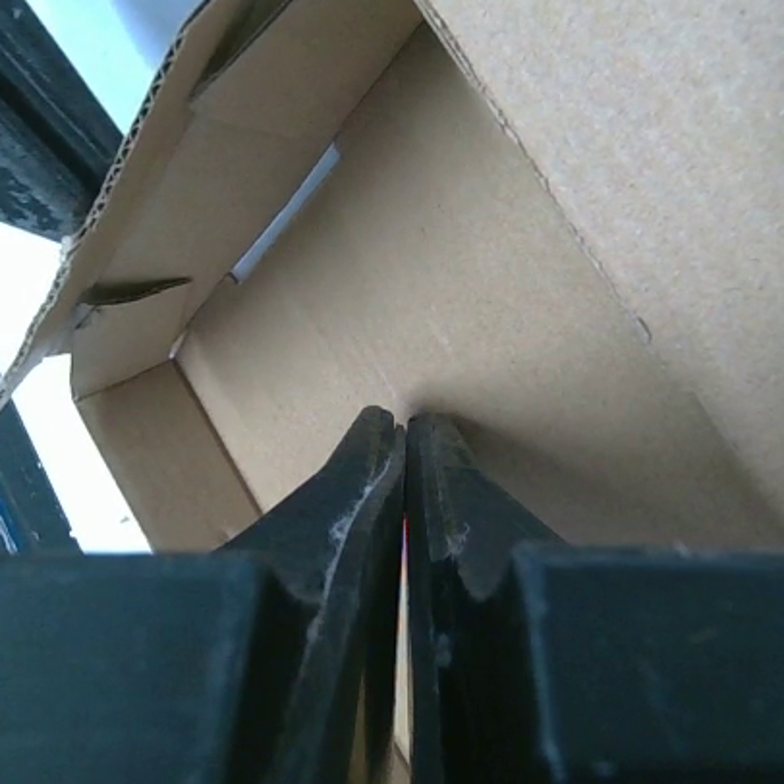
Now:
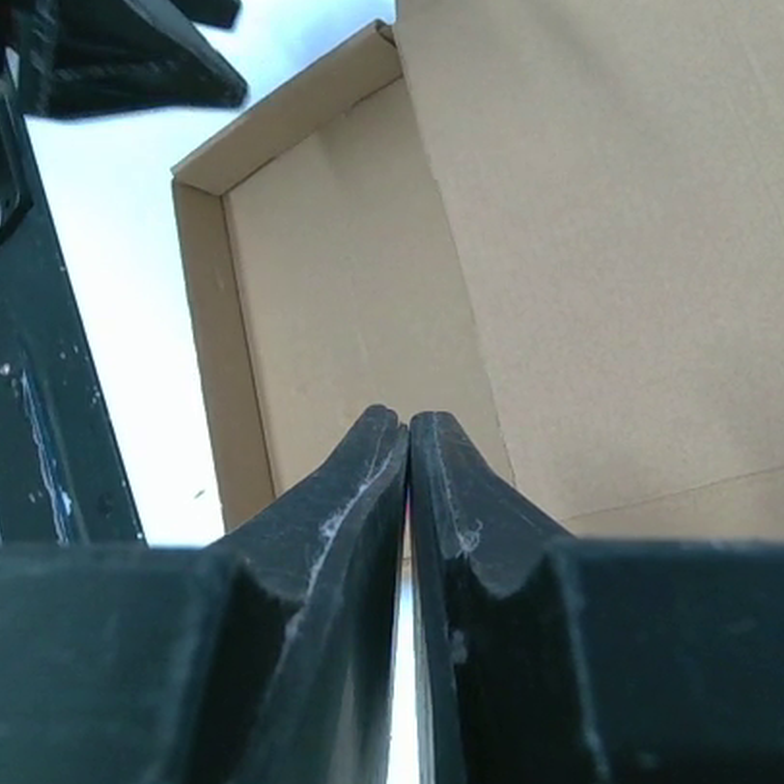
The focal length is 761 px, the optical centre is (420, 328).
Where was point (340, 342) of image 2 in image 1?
[275, 383]
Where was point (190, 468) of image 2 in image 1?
[107, 479]
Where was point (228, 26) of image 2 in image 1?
out of view
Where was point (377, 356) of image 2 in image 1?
[336, 429]
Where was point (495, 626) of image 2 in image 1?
on the gripper
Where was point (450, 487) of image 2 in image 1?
on the gripper
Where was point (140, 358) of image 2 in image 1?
[13, 305]
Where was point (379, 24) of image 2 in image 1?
out of view
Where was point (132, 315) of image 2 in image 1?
out of view
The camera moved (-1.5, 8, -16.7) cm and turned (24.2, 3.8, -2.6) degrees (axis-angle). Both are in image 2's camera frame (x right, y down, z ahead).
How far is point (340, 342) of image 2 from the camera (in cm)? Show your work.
In image 1: (275, 383)
Lens distortion: small
Corrected for the turn = (275, 383) rotated by (-24.2, -3.8, 2.6) degrees = (187, 733)
Shift in y = 733 - 342 = 391 px
Pixels from centre = 733 - 328 = 405 px
Depth = (focal length * move down - pixels from centre * move ahead) / shift = (761 * 8 - 405 * (-16.7)) / 391 = (6088 - (-6763.5)) / 391 = 12851.5 / 391 = 32.9 cm
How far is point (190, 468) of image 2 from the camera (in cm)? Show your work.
In image 1: (107, 479)
Lens distortion: small
Corrected for the turn = (107, 479) rotated by (-24.2, -3.8, 2.6) degrees = (-42, 862)
Shift in y = 862 - 468 = 394 px
Pixels from centre = 862 - 328 = 534 px
Depth = (focal length * move down - pixels from centre * move ahead) / shift = (761 * 8 - 534 * (-16.7)) / 394 = (6088 - (-8917.8)) / 394 = 15005.8 / 394 = 38.1 cm
